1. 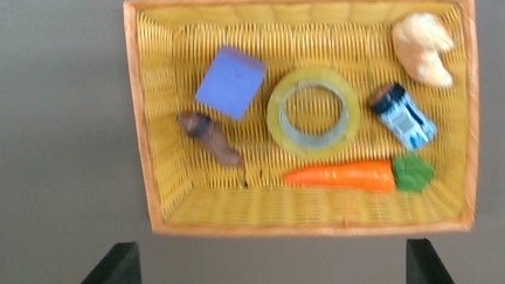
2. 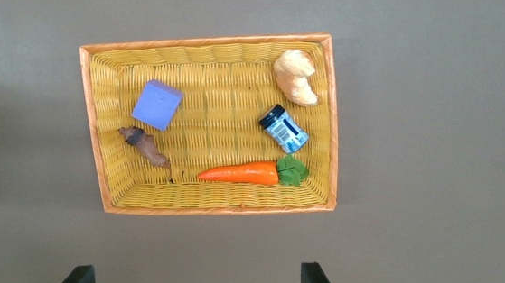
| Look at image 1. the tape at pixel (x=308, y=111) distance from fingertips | 16.4 in |
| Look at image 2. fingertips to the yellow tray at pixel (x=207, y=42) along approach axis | 15.3 in |
